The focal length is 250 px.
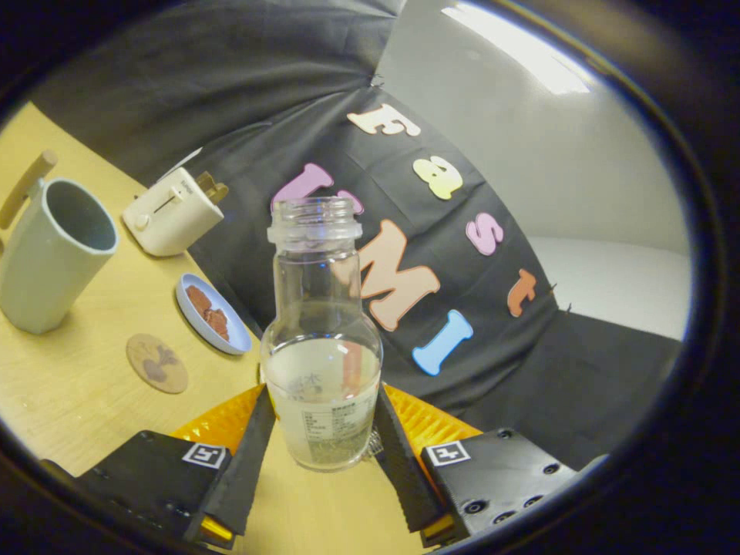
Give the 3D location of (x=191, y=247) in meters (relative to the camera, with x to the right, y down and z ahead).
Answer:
(-0.635, -0.132, 0.741)

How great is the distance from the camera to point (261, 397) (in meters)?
0.111

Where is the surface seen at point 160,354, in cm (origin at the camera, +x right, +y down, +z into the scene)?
(-24.1, 10.3, 20.7)

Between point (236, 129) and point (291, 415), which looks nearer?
point (291, 415)

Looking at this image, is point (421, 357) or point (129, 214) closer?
point (129, 214)

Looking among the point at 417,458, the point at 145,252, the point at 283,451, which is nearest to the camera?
the point at 417,458

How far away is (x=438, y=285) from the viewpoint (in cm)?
97.8

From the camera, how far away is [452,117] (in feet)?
3.793

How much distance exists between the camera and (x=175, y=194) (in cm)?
32.7

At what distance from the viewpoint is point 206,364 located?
0.288 metres

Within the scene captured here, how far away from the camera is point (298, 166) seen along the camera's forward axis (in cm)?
91.0

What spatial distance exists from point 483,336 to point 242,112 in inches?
57.15

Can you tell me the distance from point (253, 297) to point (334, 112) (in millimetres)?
1076

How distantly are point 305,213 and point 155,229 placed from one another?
42.6cm

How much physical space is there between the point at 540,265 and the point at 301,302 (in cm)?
150.2

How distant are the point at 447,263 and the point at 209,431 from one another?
3.365 feet

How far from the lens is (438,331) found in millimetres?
935

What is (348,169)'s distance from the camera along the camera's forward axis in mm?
968

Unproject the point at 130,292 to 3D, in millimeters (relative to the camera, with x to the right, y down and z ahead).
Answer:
(-339, 21, 240)

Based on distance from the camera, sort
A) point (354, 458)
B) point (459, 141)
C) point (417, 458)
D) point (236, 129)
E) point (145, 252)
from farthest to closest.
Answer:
point (459, 141) → point (236, 129) → point (145, 252) → point (354, 458) → point (417, 458)

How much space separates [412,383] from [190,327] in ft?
2.554

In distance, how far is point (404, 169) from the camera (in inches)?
41.30

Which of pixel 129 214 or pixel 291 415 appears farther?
pixel 129 214
